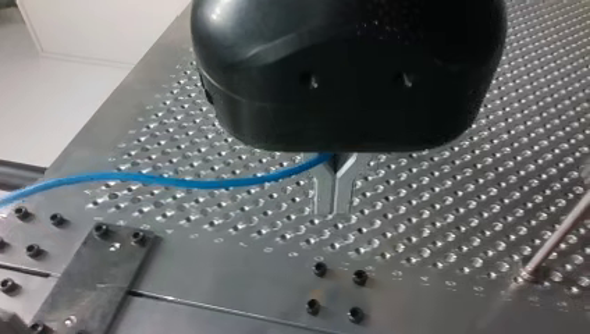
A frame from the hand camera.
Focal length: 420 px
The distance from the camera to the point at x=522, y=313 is 302 millimeters.
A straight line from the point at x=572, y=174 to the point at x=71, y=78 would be 1737 millimeters long.
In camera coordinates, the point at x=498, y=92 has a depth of 492 millimeters.
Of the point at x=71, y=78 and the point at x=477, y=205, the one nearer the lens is the point at x=477, y=205.
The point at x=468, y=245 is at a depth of 341 millimeters.
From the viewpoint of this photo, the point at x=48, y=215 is 343 millimeters away.
